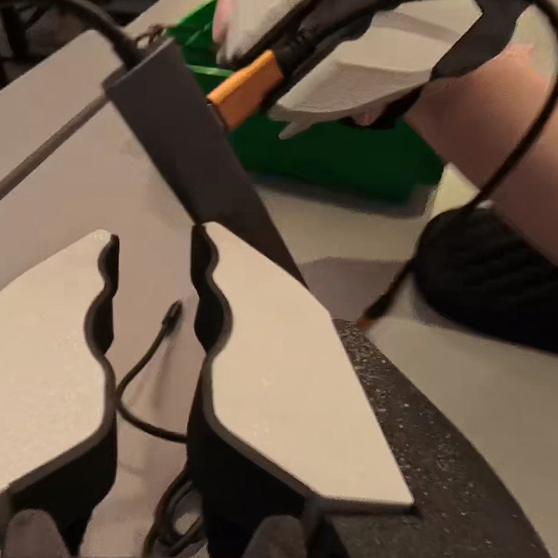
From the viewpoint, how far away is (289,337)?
0.09m

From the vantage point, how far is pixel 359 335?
0.10m

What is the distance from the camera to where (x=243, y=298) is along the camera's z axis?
10.0 cm

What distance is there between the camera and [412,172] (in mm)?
436

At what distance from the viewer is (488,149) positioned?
319mm

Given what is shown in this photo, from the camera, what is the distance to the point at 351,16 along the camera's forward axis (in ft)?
0.47

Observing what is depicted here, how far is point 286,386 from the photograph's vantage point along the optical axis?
3.25 inches

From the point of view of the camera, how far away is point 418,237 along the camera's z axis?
44.0cm

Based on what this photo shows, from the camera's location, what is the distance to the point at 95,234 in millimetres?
114
